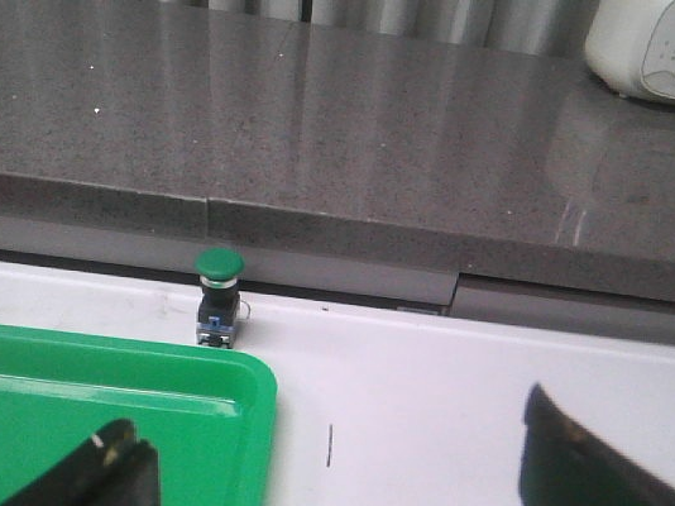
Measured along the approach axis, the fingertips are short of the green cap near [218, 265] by 35.8 cm.
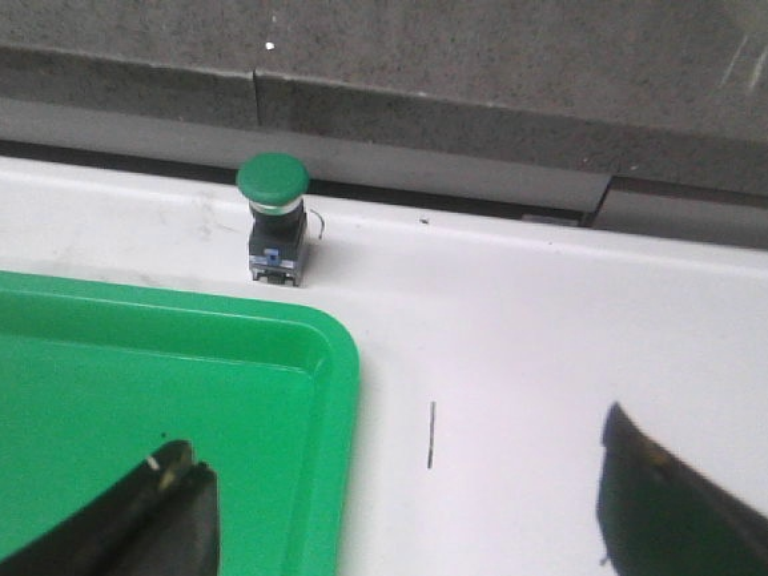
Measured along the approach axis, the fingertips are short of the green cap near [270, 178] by 25.2 cm.
